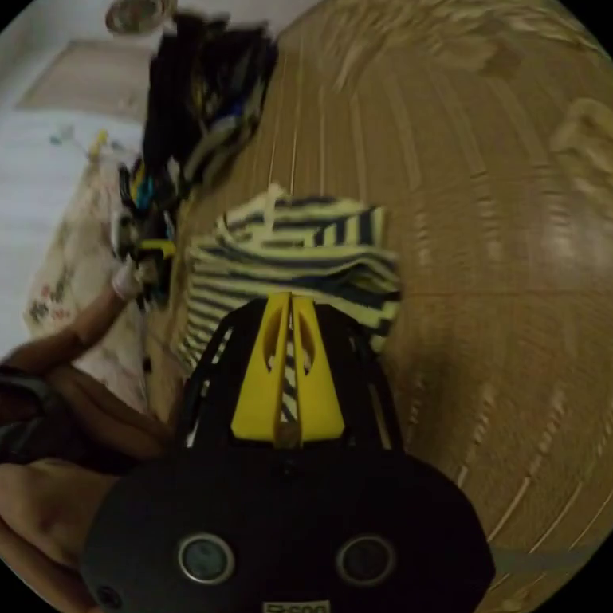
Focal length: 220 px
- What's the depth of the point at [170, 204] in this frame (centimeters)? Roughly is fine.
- Looks like 112 cm.
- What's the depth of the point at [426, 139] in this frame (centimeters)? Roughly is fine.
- Looks like 21 cm.
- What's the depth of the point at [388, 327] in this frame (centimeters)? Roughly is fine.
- Looks like 25 cm.
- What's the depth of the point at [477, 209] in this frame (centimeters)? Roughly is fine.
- Looks like 18 cm.
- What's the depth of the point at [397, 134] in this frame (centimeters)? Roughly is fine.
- Looks like 24 cm.
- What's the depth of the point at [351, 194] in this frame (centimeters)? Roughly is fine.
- Looks like 30 cm.
